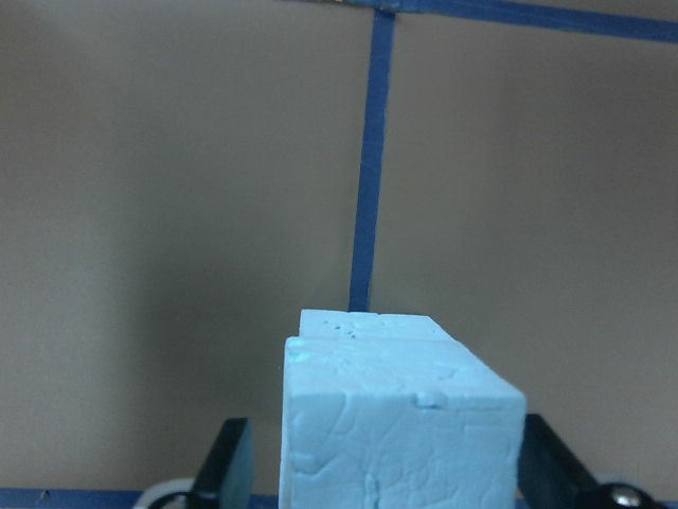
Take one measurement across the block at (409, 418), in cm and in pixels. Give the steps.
True size ≈ 7.0 cm
Edge pixels: (283, 418), (523, 418)
Size in pixels = 523 - 283 = 240 px
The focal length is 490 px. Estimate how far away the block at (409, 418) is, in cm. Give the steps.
Distance = focal length · true size / size in pixels = 490 · 7.0 / 240 = 14.3 cm
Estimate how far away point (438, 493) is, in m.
0.141
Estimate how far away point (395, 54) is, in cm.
22.3
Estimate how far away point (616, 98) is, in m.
0.232
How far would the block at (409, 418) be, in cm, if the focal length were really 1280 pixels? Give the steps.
Distance = focal length · true size / size in pixels = 1280 · 7.0 / 240 = 37.3 cm
